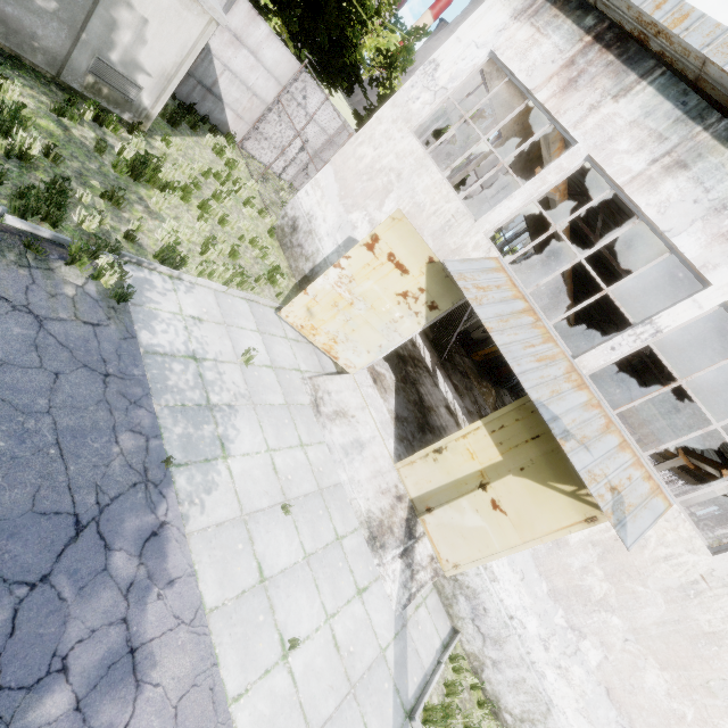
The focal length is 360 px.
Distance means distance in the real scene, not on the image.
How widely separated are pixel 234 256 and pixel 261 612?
8.01m

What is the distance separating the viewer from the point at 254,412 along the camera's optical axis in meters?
7.25

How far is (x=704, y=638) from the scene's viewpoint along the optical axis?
6387mm

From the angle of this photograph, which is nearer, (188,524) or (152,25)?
(188,524)

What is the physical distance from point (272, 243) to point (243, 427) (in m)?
7.49

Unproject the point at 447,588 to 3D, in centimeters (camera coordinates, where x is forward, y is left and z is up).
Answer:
(868, -199, -536)

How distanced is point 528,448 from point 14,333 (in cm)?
908

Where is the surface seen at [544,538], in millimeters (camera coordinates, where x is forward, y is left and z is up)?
(7754, -3841, -3719)

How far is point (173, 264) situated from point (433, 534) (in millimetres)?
8524

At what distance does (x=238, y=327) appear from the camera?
8328 millimetres

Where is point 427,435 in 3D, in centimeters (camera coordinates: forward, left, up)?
(1267, -220, -247)

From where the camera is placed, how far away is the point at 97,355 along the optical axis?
5.35 meters

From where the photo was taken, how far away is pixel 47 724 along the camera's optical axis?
10.5 feet

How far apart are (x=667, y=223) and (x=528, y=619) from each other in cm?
862

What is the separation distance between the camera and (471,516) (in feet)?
28.0

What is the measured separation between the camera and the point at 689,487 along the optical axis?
2667 centimetres

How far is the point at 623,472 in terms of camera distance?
661cm

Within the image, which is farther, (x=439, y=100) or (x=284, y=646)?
(x=439, y=100)

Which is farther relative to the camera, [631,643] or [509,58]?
[509,58]

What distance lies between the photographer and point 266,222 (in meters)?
12.8

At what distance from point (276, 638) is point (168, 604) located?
67.0 inches

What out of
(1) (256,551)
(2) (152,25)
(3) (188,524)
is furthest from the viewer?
(2) (152,25)

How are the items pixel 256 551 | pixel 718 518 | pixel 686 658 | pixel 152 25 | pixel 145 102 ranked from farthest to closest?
1. pixel 718 518
2. pixel 145 102
3. pixel 152 25
4. pixel 686 658
5. pixel 256 551
